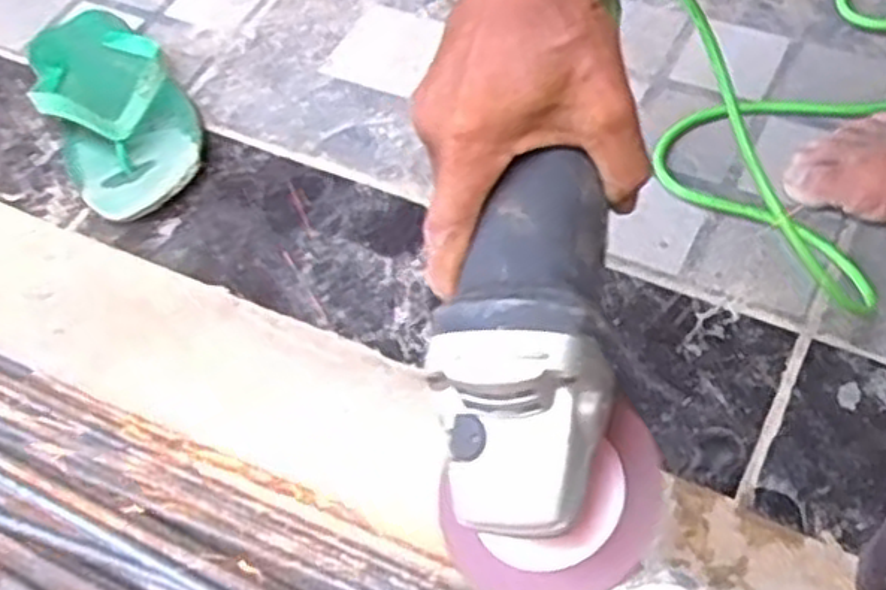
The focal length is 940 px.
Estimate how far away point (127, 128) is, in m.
0.692
